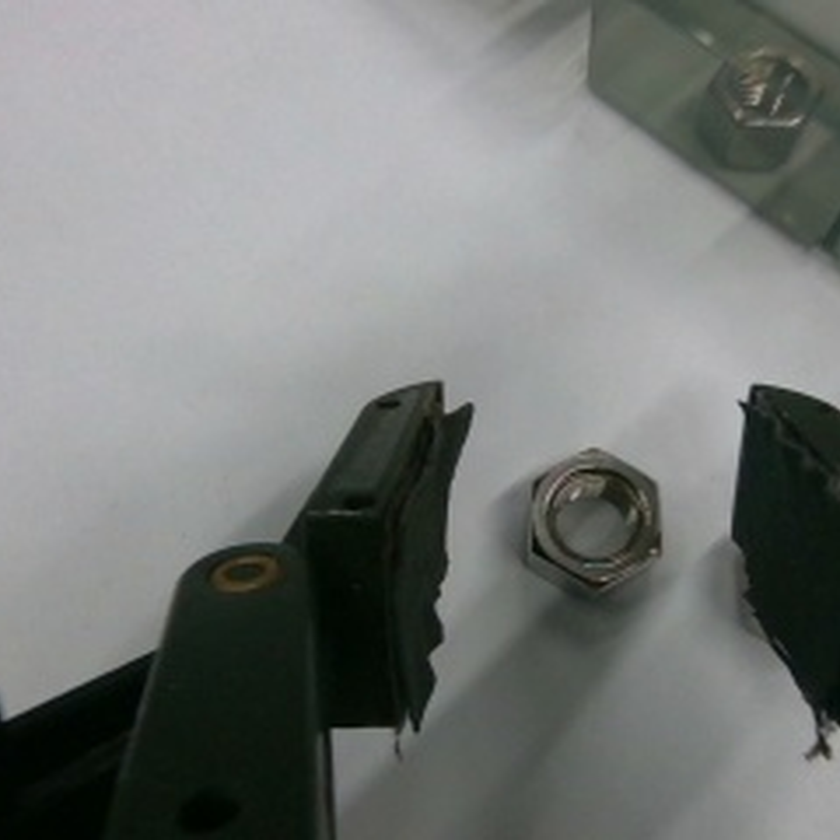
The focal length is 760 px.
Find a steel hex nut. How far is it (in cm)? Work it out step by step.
Location: (589, 519)
Edge pixels: (593, 449), (593, 593)
Size in pixels = 593 − 449 = 144 px
Real size ≈ 2.3 cm
Distance from the camera = focal length × real size ÷ size in pixels = 760 × 2.3 ÷ 144 = 12.1 cm
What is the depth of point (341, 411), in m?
0.138
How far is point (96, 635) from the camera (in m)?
0.123
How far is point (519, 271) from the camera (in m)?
0.149
